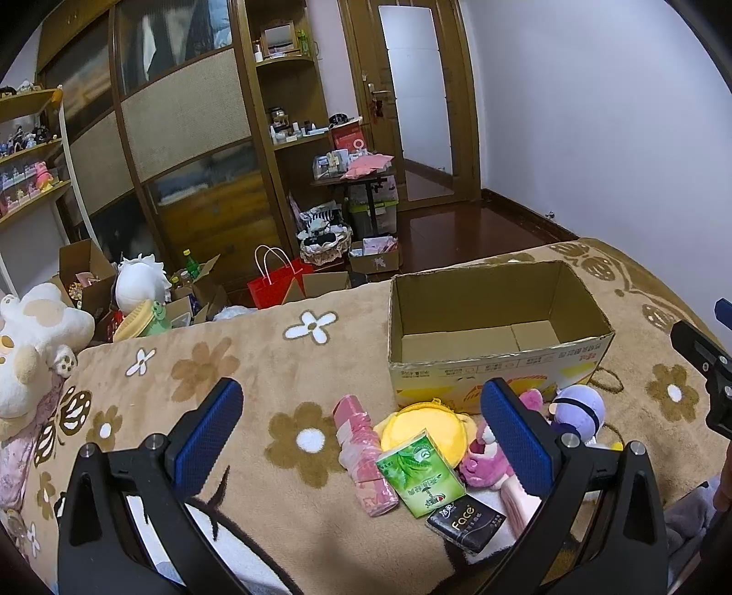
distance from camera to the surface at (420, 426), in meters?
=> Around 0.255 meters
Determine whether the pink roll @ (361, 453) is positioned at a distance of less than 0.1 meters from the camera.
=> No
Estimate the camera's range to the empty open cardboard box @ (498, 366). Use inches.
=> Around 9.2 inches
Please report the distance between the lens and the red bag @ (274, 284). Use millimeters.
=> Around 940 millimeters
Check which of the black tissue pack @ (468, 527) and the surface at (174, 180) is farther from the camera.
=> The surface at (174, 180)
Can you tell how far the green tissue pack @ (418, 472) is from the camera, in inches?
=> Around 8.2 inches
